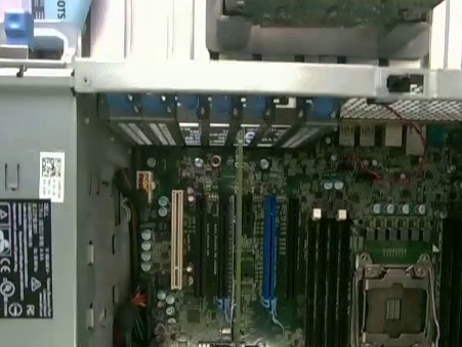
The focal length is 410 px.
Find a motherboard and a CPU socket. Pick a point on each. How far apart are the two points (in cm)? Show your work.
Motherboard: at (333, 254), depth ≈ 36.4 cm
CPU socket: at (394, 322), depth ≈ 36.7 cm
Offset in the image plane ≈ 8.5 cm
Depth offset = 36.7 - 36.4 = 0.3 cm
Distance = sqrt(offset in the image plane^2 + depth offset^2) = sqrt(8.5^2 + 0.3^2) = 8.5 cm
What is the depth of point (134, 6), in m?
0.369
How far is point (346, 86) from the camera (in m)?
0.209
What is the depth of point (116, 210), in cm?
31.1
